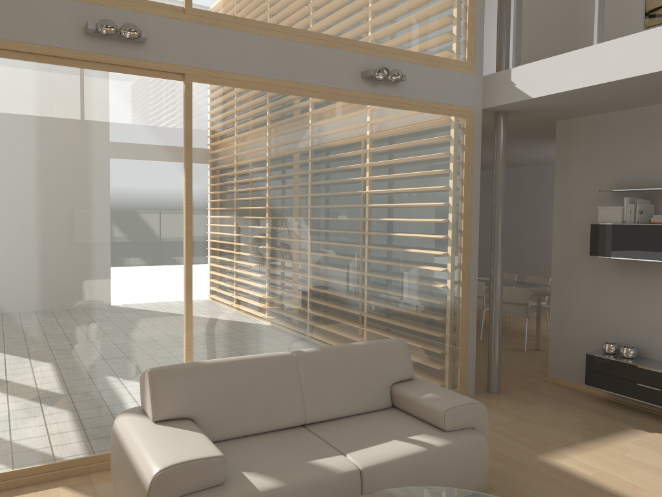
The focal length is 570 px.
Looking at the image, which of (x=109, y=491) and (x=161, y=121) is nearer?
(x=109, y=491)

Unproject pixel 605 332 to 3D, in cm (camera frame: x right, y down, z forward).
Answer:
(262, 81, 547)

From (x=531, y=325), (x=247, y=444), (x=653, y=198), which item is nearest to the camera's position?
(x=247, y=444)

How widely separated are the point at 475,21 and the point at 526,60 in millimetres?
1298

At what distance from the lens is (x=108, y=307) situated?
3768mm

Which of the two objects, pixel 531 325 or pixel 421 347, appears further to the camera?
pixel 531 325

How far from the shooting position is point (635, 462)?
4.01 meters

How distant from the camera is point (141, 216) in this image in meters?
3.84

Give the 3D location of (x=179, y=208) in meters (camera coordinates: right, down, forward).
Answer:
(-1.05, -0.28, 3.97)

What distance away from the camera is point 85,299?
3692 millimetres

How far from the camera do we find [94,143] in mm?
3670

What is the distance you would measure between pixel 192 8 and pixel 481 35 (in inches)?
106

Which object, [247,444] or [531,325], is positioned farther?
[531,325]

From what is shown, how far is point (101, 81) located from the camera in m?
3.67

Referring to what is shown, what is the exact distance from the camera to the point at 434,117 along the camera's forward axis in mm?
5037

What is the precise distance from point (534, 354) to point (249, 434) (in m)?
4.93

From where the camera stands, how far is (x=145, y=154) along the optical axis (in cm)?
383

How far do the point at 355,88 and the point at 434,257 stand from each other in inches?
64.1

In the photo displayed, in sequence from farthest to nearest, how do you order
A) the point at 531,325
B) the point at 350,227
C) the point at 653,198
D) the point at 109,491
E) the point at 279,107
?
1. the point at 531,325
2. the point at 653,198
3. the point at 350,227
4. the point at 279,107
5. the point at 109,491

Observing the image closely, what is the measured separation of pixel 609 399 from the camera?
5408 millimetres

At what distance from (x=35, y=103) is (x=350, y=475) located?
9.32 ft

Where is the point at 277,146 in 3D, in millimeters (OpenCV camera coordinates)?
(-399, -762, 4290)

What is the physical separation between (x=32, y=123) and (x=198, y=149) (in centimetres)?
103
